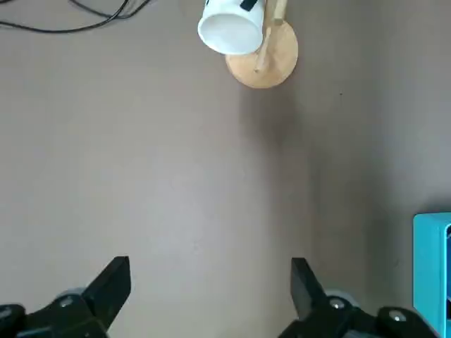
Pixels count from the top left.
**In the left-right direction, how far is the white mug at x=230, y=24 from the fingers?**
Right 1.0cm.

**Forward gap along the gripper's axis between gripper tips and the white mug at x=230, y=24?
A: 12.2cm
B: 24.4cm**
B: 24.4cm

**To center the gripper's aim on the white mug at x=230, y=24, which vertical direction in the camera picture?
A: down
B: up**
B: up

